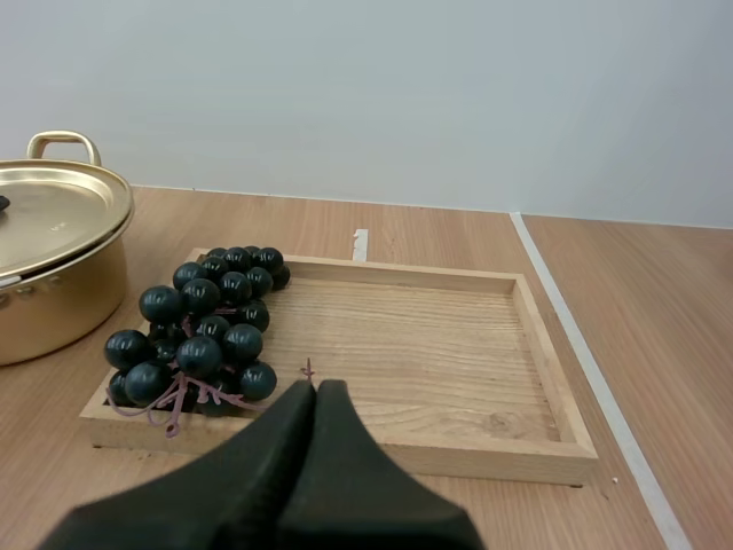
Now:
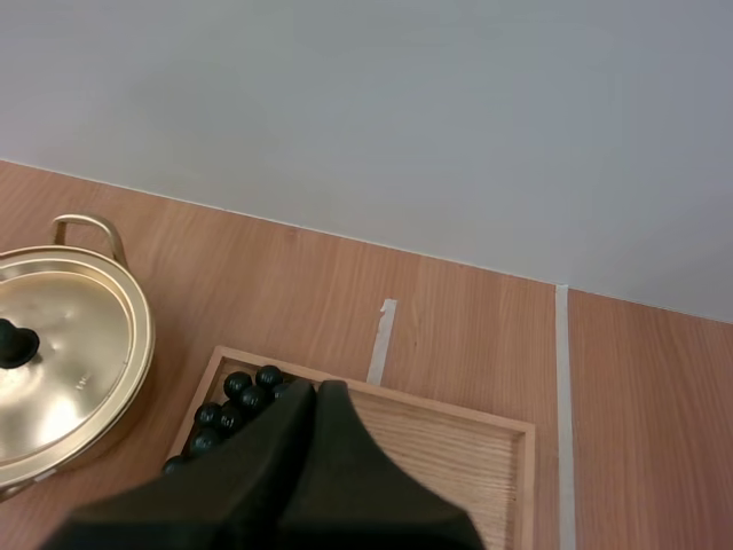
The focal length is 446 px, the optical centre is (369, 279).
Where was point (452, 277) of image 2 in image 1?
[416, 215]
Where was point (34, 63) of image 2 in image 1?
[30, 41]
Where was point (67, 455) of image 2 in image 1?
[36, 264]
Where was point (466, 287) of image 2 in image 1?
[430, 219]
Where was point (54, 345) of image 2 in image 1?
[26, 206]
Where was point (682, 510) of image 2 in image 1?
[687, 336]
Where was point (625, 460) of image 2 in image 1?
[619, 308]
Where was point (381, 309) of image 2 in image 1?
[354, 235]
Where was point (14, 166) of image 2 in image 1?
out of view
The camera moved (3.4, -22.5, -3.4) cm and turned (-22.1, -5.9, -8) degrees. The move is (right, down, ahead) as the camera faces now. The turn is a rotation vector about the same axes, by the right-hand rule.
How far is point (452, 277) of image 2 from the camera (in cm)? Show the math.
Match in image 1: (416, 215)
Lens distortion: small
With the camera's turn undone = (416, 215) rotated by (22.1, 5.9, 8) degrees = (497, 28)
Shift in y = 28 - 277 = -249 px
Pixels from centre = 28 - 279 = -251 px
Depth = (focal length * move down - pixels from centre * move ahead) / shift = (446 * (-22.5) - (-251) * (-3.4)) / (-249) = (-10035 - 853.4) / (-249) = -10888.4 / (-249) = 43.7 cm
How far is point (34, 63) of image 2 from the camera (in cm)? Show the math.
Match in image 1: (30, 41)
Lens distortion: small
With the camera's turn undone = (30, 41) rotated by (22.1, 5.9, 8) degrees = (46, -283)
Shift in y = -283 - 63 = -346 px
Pixels from centre = -283 - 279 = -562 px
Depth = (focal length * move down - pixels from centre * move ahead) / shift = (446 * (-22.5) - (-562) * (-3.4)) / (-346) = (-10035 - 1910.8) / (-346) = -11945.8 / (-346) = 34.5 cm
